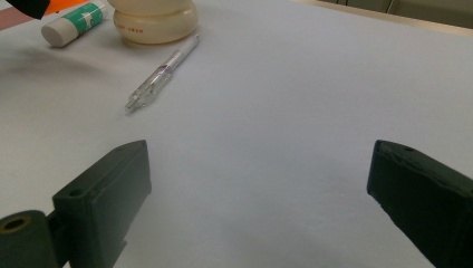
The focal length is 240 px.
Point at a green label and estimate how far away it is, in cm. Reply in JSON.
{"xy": [86, 17], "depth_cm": 30.9}
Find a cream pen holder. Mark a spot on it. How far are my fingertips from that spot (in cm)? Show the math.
Where the fingertips would meet: at (255, 147), depth ≈ 11.2 cm
Cream pen holder: at (153, 21), depth ≈ 26.3 cm
Ahead = object depth - fingertip depth = 26.3 - 11.2 = 15.1 cm
Right of the fingertips ≈ -9.9 cm
Down from the fingertips ≈ -12.8 cm
Straight-line distance = √(ahead² + right² + down²) = √(15.1² + (-9.9)² + (-12.8)²) = 22.1 cm
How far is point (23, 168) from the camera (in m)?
0.159
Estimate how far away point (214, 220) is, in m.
0.132
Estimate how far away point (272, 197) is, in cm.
14.2
